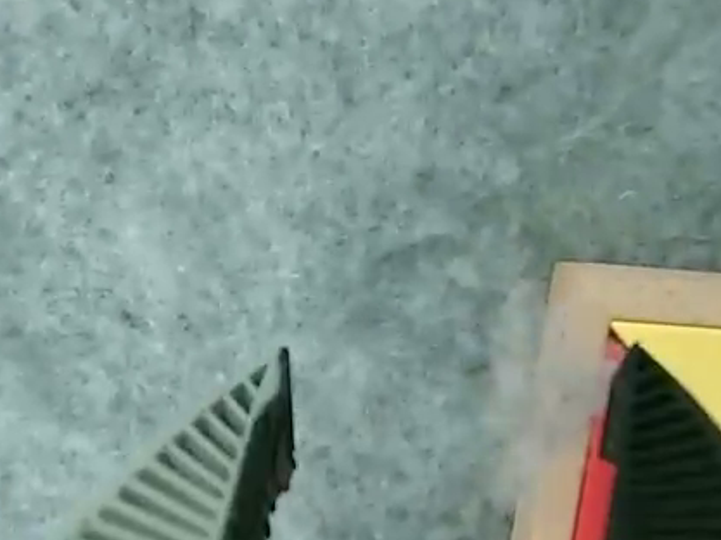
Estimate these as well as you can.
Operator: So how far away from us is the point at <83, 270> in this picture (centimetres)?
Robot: 14.7cm
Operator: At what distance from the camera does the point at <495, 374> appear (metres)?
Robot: 0.160m
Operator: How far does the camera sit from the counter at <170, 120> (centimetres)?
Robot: 14.4cm
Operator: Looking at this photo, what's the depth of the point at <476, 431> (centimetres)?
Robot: 16.2cm
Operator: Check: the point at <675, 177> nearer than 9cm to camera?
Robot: no
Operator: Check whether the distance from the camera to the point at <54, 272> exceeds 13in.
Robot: no
